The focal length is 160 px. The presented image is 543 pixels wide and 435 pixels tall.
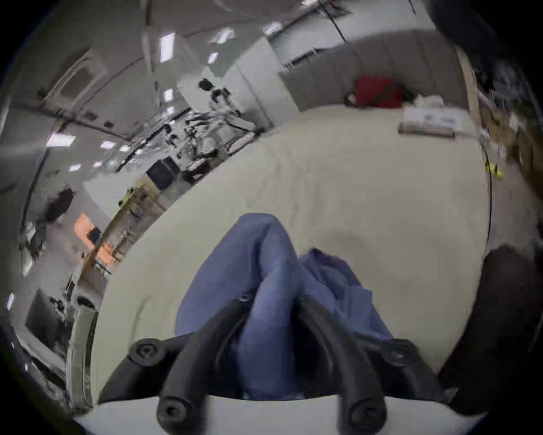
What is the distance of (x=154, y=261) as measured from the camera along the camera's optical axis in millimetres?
389

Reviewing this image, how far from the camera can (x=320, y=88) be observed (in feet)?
2.286

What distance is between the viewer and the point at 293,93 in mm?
875

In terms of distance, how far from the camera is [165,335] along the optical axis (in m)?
0.175

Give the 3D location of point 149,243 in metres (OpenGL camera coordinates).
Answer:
(-0.521, -0.110, -0.552)

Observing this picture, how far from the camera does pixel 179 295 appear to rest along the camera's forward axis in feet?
0.745

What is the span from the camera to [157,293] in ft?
0.868

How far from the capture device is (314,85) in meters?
0.711

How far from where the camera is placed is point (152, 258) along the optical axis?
41.7cm

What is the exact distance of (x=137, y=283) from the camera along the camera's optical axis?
0.360 metres
